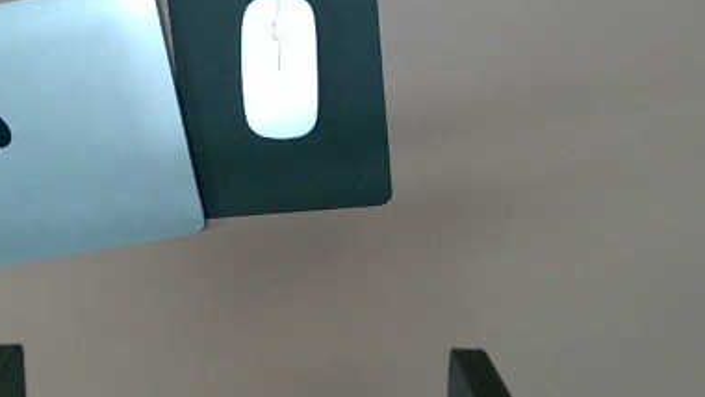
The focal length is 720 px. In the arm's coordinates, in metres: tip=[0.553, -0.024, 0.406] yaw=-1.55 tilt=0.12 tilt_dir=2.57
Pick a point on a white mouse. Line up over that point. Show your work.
White mouse: at (281, 65)
Going straight down, the gripper lands at: (304, 77)
Offset right in the picture ~ -0.018 m
Offset up in the picture ~ 0.009 m
Picture right, in the arm's axes = (cos(yaw), sin(yaw)) = (cos(-1.55), sin(-1.55)) = (0.021, -1.000)
Picture up, in the arm's axes = (-sin(yaw), cos(yaw)) = (1.000, 0.021)
Move = offset right * picture right + offset up * picture up = -0.018 * (0.021, -1.000) + 0.009 * (1.000, 0.021) = (0.009, 0.018) m
Goal = tip + move = (0.553, -0.024) + (0.009, 0.018) = (0.562, -0.006) m
Length of the move = sqrt(0.009**2 + 0.018**2) = 0.02012 m
Lined up already (within 0.02 m)? 0.02012 >= 0.02, so no
